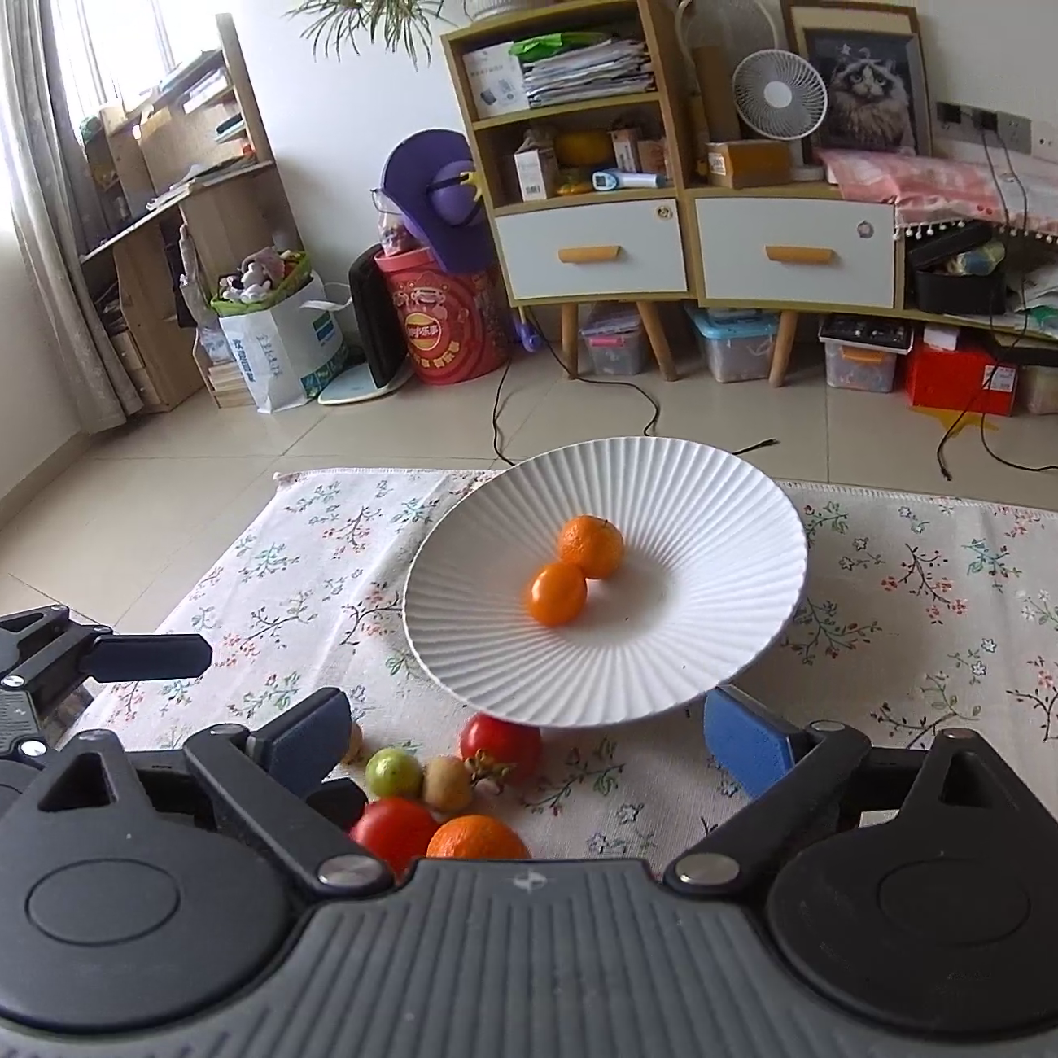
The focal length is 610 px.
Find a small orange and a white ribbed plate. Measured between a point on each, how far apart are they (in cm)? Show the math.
Small orange: pixel (557, 592), depth: about 31.3 cm
White ribbed plate: pixel (706, 585), depth: about 30.5 cm
Gap across the image: about 7.7 cm
Depth gap = 31.3 - 30.5 = 0.8 cm
Total distance = sqrt(gap across the image^2 + depth gap^2) = sqrt(7.7^2 + 0.8^2) = 7.7 cm
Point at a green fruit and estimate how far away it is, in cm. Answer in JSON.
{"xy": [394, 773], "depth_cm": 25.1}
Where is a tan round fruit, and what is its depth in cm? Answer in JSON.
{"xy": [448, 791], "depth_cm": 24.9}
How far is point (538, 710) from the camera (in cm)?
24.9
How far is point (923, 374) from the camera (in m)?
0.923
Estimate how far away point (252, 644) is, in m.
0.379
